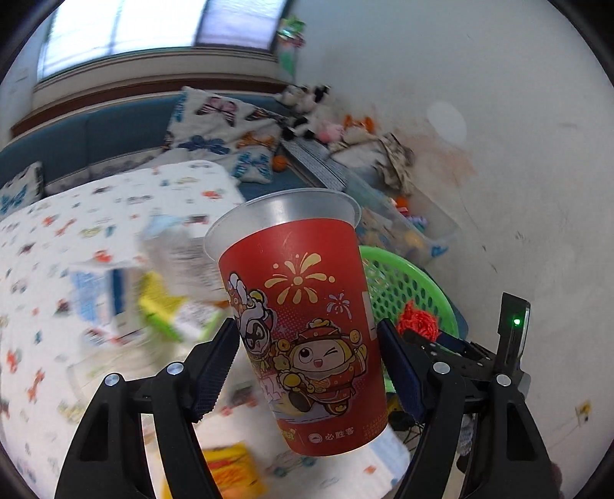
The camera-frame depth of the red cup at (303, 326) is 8.4 cm.
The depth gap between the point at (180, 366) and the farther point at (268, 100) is 104.7 cm.
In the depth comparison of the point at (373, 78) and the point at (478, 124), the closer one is the point at (478, 124).
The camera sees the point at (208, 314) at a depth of 20.5 cm.
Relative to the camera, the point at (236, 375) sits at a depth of 22.3 cm.
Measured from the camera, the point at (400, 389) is 7.7 cm away.
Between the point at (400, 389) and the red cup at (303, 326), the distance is 4.7 cm.
